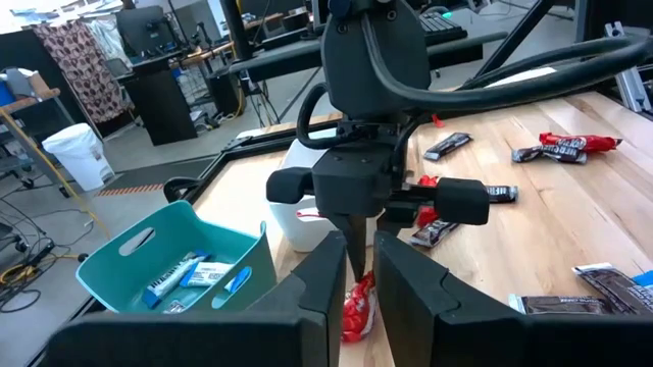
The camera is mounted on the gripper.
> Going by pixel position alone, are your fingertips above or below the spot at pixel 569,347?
above
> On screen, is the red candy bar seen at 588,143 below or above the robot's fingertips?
above
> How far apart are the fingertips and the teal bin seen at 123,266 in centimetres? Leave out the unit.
39.9
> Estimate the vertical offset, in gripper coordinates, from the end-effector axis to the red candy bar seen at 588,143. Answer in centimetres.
down 3.3
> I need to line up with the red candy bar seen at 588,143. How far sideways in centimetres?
right 31.2
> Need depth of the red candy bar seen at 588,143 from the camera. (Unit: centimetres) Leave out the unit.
40.8
